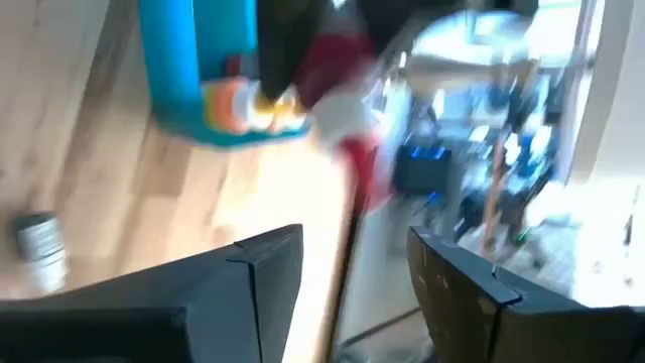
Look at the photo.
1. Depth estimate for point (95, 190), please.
22.3 centimetres from the camera.
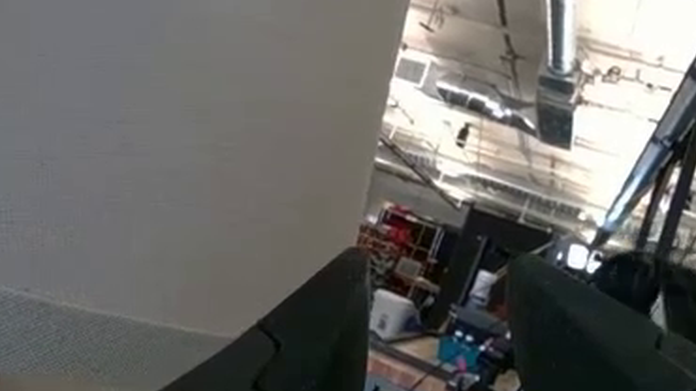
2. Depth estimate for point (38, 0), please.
12.7 centimetres from the camera.
